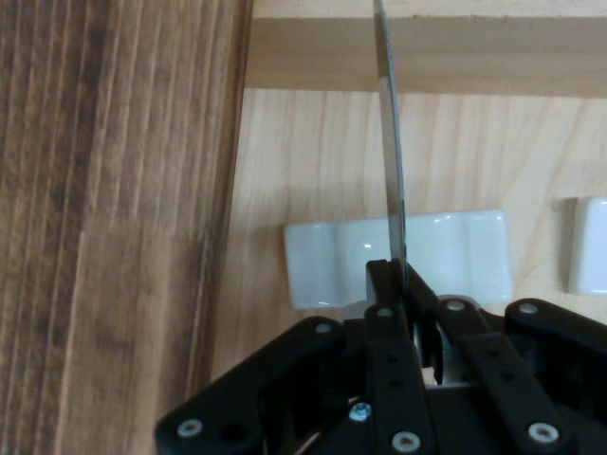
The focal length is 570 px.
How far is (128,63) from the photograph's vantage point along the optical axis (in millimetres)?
206

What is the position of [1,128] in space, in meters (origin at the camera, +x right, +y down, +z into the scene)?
(-0.114, -0.037, 0.218)

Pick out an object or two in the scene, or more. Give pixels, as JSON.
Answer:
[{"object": "blade", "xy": [391, 162]}]

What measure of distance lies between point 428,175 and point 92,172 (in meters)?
0.157

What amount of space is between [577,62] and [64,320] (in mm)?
212

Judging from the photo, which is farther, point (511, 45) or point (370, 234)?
point (370, 234)

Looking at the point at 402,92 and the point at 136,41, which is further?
the point at 402,92

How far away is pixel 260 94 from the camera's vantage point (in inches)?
12.09

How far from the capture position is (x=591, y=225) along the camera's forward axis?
24.5 cm

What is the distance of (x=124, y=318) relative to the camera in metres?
0.197

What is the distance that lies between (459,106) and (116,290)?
18.2 cm

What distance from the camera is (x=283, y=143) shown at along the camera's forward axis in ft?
0.991

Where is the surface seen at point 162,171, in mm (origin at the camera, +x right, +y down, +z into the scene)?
(-49, -19, 199)

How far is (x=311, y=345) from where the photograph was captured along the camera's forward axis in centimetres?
13.3

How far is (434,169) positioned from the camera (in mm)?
282

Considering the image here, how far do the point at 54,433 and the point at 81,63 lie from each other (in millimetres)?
132

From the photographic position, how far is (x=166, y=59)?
0.663 feet

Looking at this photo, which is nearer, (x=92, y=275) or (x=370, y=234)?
(x=92, y=275)
